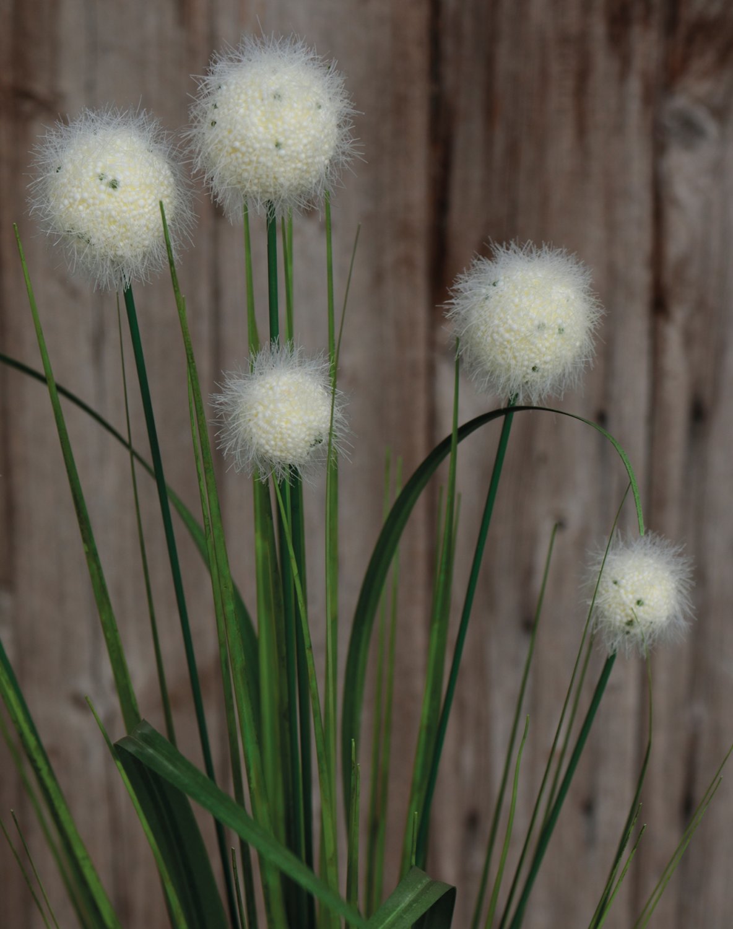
I want to know how far the point at x=273, y=180 is from the camera. Report lengths in cm. -> 40.4 cm
How far does the camera sit from the green stem seen at x=463, y=620? Report lengths in cm. -> 45.6 cm
What is the distance between the camera and the white dandelion-like puff seen at x=270, y=126? Report lengths in cm. -> 39.8 cm
How far is the point at x=252, y=156 from where the picture was taken? Report lengths in cm. -> 39.9 cm
Compute the depth of the long green grass blade seen at x=436, y=663 in camera coordinates. Report lengths in cm. -> 47.1 cm
